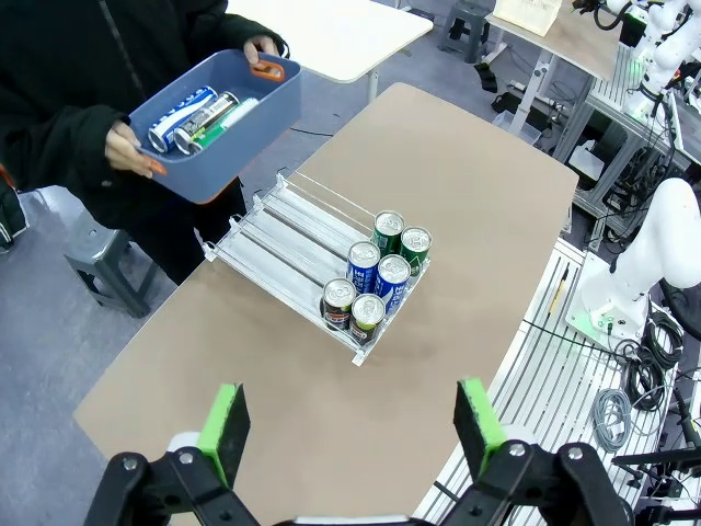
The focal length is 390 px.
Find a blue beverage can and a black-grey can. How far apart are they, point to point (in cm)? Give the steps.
Blue beverage can: at (364, 254), depth ≈ 62.3 cm
Black-grey can: at (340, 290), depth ≈ 60.9 cm
Difference across the image ≈ 6.8 cm
Depth difference = 62.3 - 60.9 = 1.4 cm
Total distance = √(difference across the image² + depth difference²) = √(6.8² + 1.4²) = 6.9 cm
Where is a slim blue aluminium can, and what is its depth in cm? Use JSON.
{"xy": [161, 132], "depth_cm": 56.4}
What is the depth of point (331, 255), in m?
0.774
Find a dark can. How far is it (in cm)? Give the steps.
Position in the image: (368, 307)
Edges: (351, 312), (378, 325)
Size in pixels = √((378 - 351)² + (325 - 312)²) = 30 px
Real size ≈ 4.5 cm
Depth = focal length · real size / size in pixels = 390 · 4.5 / 30 = 58.5 cm
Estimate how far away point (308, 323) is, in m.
0.710
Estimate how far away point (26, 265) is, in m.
1.678
